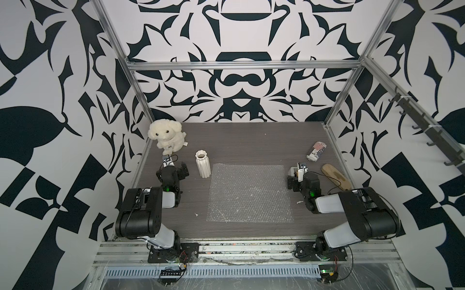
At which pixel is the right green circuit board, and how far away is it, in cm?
(329, 271), 71.3 cm
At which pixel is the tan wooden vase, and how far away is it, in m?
(334, 175), 0.949 m
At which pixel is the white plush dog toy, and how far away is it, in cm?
(168, 135), 94.8 cm
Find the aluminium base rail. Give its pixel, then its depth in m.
(211, 259), 0.742 m
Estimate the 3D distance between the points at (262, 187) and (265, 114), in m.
0.51
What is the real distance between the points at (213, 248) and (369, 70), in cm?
107.5
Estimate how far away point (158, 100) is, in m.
1.14
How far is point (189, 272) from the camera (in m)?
0.72
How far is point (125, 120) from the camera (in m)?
0.96
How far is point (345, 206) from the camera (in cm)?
50.9
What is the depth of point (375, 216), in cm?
46.1
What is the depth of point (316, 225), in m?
0.82
